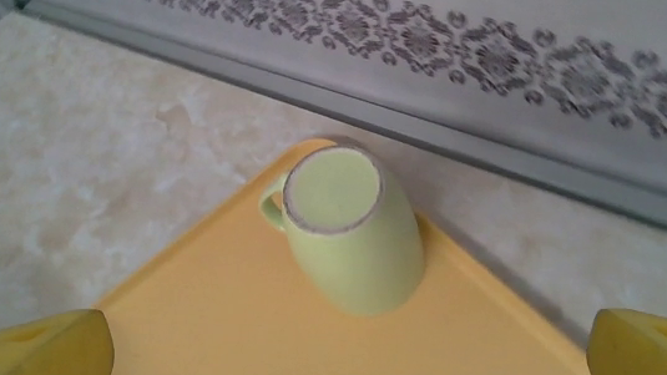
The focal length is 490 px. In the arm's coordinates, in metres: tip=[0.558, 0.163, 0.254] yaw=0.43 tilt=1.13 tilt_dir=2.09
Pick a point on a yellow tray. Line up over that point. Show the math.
Yellow tray: pixel (236, 355)
Where the gripper would land: below the picture
Gap right in the picture ≈ -0.120 m
Gap up in the picture ≈ 0.066 m
Picture right, in the arm's axes = (cos(yaw), sin(yaw)) = (cos(0.43), sin(0.43)) = (0.909, 0.417)
Picture up, in the arm's axes = (-sin(yaw), cos(yaw)) = (-0.417, 0.909)
Move = gap right × picture right + gap up × picture up = -0.120 × (0.909, 0.417) + 0.066 × (-0.417, 0.909) = (-0.137, 0.010) m
Goal = tip + move = (0.558, 0.163) + (-0.137, 0.010) = (0.421, 0.173) m
Distance to move = √((-0.137)² + 0.010²) = 0.137 m
Lined up before the move (within 0.02 m)? 0.137 ≥ 0.02, so no
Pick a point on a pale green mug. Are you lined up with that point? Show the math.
Pale green mug: pixel (345, 219)
Where the gripper would land: below the picture
Gap right in the picture ≈ -0.024 m
Gap up in the picture ≈ 0.100 m
Picture right, in the arm's axes = (cos(yaw), sin(yaw)) = (cos(0.43), sin(0.43)) = (0.909, 0.417)
Picture up, in the arm's axes = (-sin(yaw), cos(yaw)) = (-0.417, 0.909)
Move = gap right × picture right + gap up × picture up = -0.024 × (0.909, 0.417) + 0.100 × (-0.417, 0.909) = (-0.064, 0.081) m
Goal = tip + move = (0.558, 0.163) + (-0.064, 0.081) = (0.494, 0.244) m
Distance to move = √((-0.064)² + 0.081²) = 0.103 m
Lined up (within 0.02 m)? 0.103 ≥ 0.02, so no
